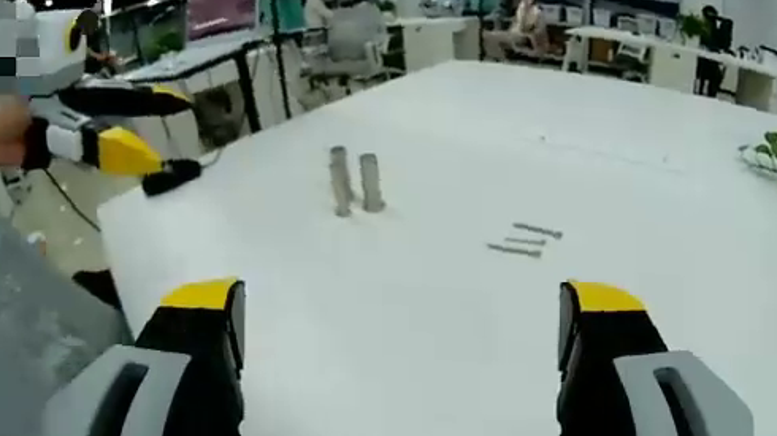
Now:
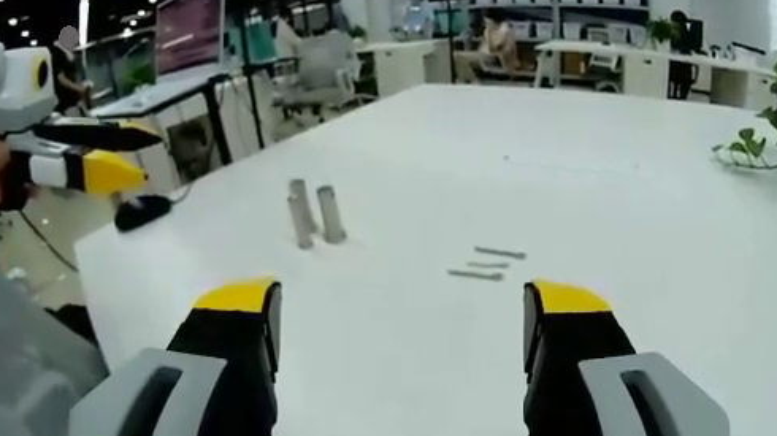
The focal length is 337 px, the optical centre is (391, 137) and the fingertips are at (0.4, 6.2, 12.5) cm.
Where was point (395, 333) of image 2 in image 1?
[435, 304]
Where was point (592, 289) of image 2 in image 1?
[626, 288]
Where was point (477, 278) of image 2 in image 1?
[516, 254]
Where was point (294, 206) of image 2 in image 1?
[334, 173]
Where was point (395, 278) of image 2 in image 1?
[434, 249]
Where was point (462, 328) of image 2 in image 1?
[500, 303]
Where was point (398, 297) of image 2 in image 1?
[437, 268]
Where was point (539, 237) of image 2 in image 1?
[575, 217]
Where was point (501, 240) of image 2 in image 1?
[538, 217]
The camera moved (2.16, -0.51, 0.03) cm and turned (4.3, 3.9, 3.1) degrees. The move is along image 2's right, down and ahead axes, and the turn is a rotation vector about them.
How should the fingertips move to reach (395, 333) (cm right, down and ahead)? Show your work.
In image 1: (435, 304)
Lens distortion: too large to triangulate
Estimated depth ≈ 23.4 cm
Right of the camera ≈ 0.3 cm
Down from the camera ≈ 15.5 cm
From the fingertips = (right, down, depth) - fingertips = (0.3, 15.5, 23.4) - (0.4, 6.2, 12.5) = (-0.1, 9.3, 10.9) cm
Would closing now pinch that exact spot? no
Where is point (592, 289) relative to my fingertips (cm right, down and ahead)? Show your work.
In image 1: (626, 288)
Lens distortion: too large to triangulate
Estimated depth ≈ 23.9 cm
Right of the camera ≈ 17.9 cm
Down from the camera ≈ 13.5 cm
From the fingertips = (right, down, depth) - fingertips = (17.9, 13.5, 23.9) - (0.4, 6.2, 12.5) = (17.5, 7.3, 11.4) cm
Would closing now pinch that exact spot? no
